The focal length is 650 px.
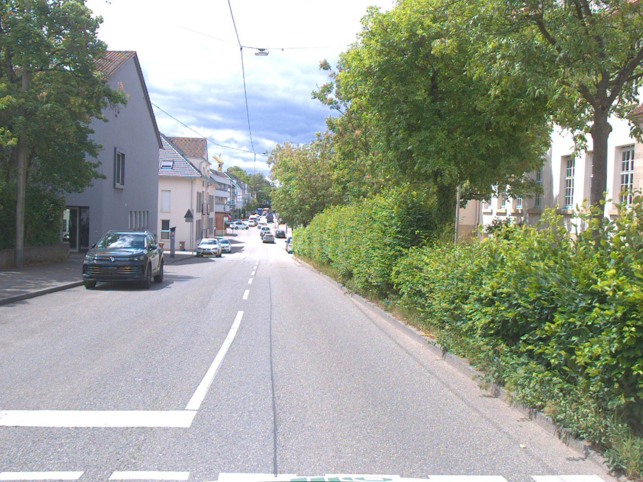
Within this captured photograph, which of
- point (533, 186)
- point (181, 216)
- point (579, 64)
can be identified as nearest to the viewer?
point (579, 64)

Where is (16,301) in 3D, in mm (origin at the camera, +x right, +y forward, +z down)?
(-6764, 14243, 1289)

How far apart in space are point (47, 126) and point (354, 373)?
2170 cm

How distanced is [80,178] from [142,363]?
88.9ft

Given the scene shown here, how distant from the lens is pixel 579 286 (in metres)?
5.12

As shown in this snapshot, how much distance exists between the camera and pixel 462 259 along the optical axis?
9173 mm

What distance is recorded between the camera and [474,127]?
449 inches

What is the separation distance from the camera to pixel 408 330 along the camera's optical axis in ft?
36.8

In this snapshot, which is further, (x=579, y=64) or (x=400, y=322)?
(x=400, y=322)

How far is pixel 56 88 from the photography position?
23.2m

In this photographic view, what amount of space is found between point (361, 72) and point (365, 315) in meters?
4.71

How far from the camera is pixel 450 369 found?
7.95 meters

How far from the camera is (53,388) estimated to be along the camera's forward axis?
20.7ft

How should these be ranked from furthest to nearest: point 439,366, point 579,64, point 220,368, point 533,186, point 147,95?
point 147,95, point 533,186, point 439,366, point 220,368, point 579,64

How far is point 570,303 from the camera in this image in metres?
5.30

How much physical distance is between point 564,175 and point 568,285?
27.3 metres

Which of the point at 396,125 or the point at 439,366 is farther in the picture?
the point at 396,125

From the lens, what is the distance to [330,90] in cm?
1831

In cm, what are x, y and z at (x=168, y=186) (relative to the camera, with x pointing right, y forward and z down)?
(-1602, 6753, -547)

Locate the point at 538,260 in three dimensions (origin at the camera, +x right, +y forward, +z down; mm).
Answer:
(1980, 5975, 167)

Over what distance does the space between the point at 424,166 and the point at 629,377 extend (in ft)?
23.6

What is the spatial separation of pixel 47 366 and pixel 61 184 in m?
25.2

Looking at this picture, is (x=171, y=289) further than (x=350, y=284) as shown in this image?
No
